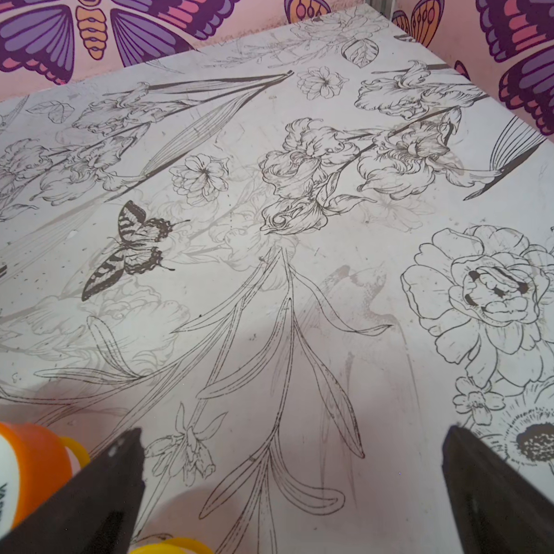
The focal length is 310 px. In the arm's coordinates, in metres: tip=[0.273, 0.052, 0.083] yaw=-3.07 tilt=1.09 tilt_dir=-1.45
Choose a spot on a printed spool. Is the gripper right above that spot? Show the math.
Printed spool: at (5, 459)
Where the gripper would land: (309, 474)
Offset right in the picture ≈ -0.123 m
Offset up in the picture ≈ 0.000 m
Picture right, in the arm's axes = (cos(yaw), sin(yaw)) = (cos(-3.07), sin(-3.07)) = (-0.997, -0.072)
Picture up, in the arm's axes = (-sin(yaw), cos(yaw)) = (0.072, -0.997)
Move = offset right × picture right + offset up × picture up = -0.123 × (-0.997, -0.072) + 0.000 × (0.072, -0.997) = (0.123, 0.009) m
Target = tip + move = (0.273, 0.052) + (0.123, 0.009) = (0.396, 0.061) m
Distance to move = √(0.123² + 0.009²) = 0.123 m
Lined up (within 0.02 m)? 0.123 ≥ 0.02, so no
